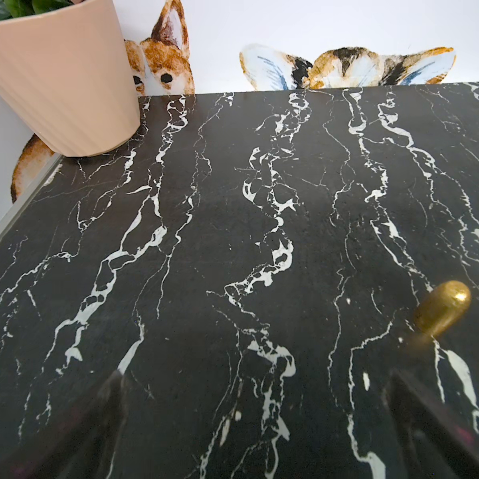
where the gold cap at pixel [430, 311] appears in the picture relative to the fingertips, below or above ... above
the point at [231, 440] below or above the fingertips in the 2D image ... below
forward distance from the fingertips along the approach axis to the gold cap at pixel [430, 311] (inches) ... 2.3
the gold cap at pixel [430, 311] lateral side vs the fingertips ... right
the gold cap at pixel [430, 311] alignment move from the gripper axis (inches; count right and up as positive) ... 3.9, -0.8
